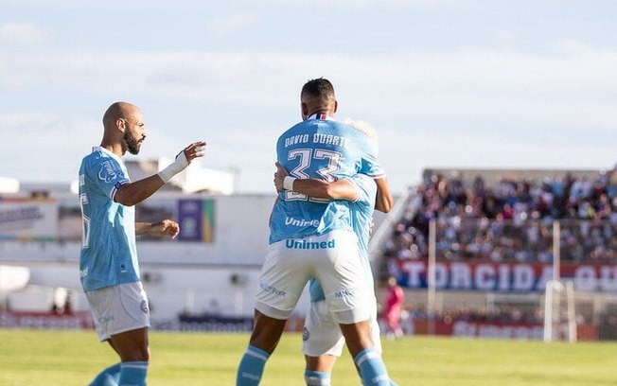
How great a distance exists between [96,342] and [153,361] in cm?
1776

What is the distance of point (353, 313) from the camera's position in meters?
19.5

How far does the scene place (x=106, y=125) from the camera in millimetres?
19625

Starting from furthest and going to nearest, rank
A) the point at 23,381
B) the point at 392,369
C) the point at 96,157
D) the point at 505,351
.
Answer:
the point at 505,351
the point at 392,369
the point at 23,381
the point at 96,157

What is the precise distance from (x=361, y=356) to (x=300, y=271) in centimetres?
74

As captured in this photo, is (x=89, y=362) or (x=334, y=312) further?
(x=89, y=362)

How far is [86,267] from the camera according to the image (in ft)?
63.3

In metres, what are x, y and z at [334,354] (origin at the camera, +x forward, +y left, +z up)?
(22.27, -0.21, -1.29)

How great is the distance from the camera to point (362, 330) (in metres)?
19.7

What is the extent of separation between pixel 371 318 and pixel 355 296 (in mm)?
738

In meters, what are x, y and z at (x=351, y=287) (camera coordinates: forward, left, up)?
(19.53, -0.30, -0.66)

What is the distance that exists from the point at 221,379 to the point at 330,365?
15883mm

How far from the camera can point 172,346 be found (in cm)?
6481

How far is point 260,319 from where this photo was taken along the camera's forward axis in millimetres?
20141

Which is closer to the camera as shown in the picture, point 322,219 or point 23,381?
point 322,219

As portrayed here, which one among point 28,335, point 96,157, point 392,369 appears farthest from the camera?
point 28,335

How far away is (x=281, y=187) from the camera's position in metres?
19.7

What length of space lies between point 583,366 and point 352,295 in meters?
32.2

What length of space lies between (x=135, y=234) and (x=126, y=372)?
1.81 m

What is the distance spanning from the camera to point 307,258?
19437 mm

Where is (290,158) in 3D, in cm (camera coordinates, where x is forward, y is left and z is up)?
(1989, 13, 25)

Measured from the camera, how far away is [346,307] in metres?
19.5

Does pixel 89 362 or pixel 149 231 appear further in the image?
pixel 89 362
